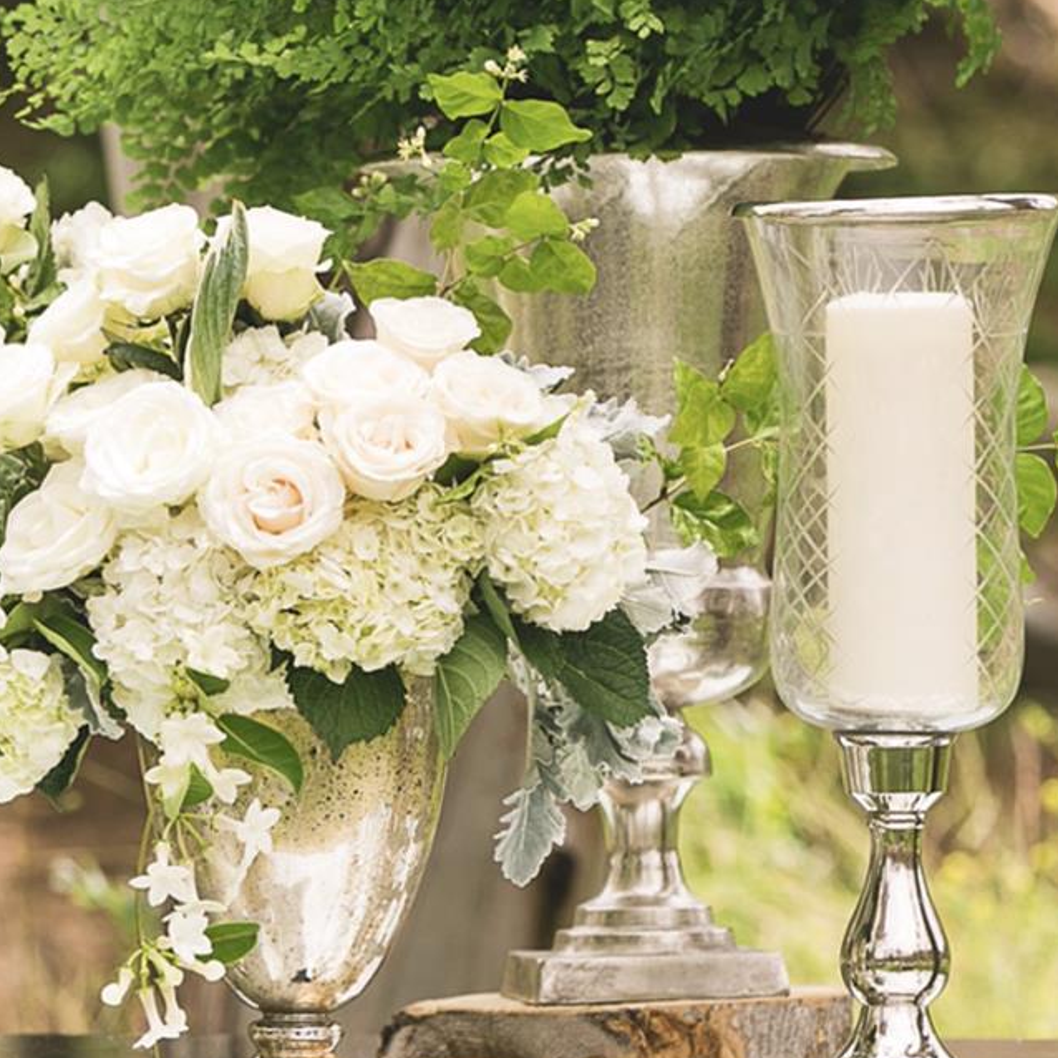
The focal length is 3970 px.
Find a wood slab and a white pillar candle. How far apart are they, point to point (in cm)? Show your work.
Wood slab: pixel (622, 1037), depth ≈ 211.6 cm
White pillar candle: pixel (901, 504), depth ≈ 193.6 cm
Gap in the image plane ≈ 30.8 cm
Depth gap = 211.6 − 193.6 = 18.0 cm
Distance = √(gap in the image plane² + depth gap²) = √(30.8² + 18.0²) = 35.7 cm
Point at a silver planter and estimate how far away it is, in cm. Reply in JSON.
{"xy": [634, 355], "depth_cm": 217.9}
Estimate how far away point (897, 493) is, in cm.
193.7
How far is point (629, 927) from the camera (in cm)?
218.9
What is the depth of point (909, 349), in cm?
193.6
